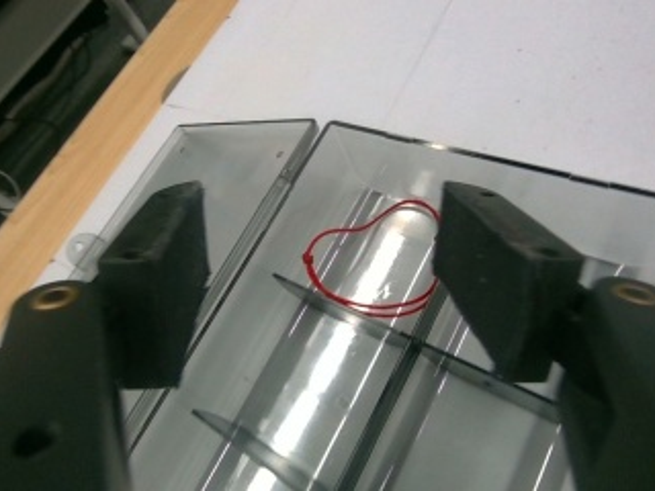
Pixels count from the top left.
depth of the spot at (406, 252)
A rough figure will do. 0.19m.
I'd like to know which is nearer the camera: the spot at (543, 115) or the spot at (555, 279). The spot at (555, 279).
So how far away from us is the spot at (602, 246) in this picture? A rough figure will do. 0.16m.
